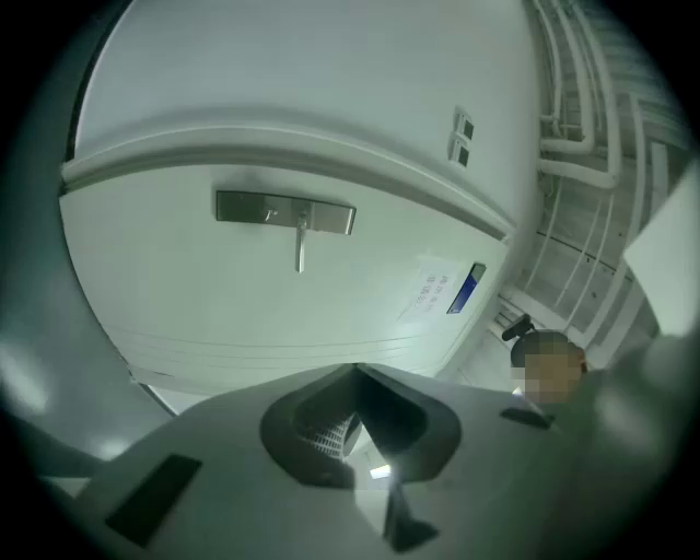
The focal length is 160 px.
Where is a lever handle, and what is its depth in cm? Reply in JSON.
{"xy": [301, 247], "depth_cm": 46.5}
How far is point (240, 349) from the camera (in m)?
0.569
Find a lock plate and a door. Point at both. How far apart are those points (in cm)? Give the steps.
Lock plate: at (284, 211), depth ≈ 40.3 cm
Door: at (219, 317), depth ≈ 48.5 cm
Offset across the image ≈ 42.3 cm
Depth offset = 48.5 − 40.3 = 8.2 cm
Distance = √(offset across the image² + depth offset²) = √(42.3² + 8.2²) = 43.1 cm
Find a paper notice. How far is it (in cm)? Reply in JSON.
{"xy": [436, 289], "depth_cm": 71.3}
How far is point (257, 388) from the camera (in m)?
0.066
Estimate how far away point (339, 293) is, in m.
0.574
